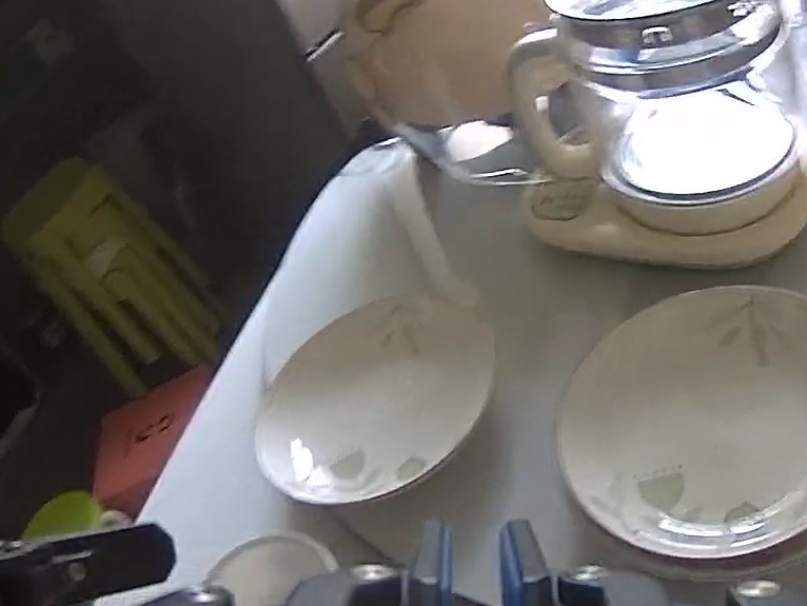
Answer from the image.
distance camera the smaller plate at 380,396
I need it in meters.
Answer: 0.585 m
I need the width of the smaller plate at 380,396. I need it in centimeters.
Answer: 18.3 cm
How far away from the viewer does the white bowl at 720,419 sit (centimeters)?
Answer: 43.2 cm
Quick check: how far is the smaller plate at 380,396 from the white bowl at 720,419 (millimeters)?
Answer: 260 mm
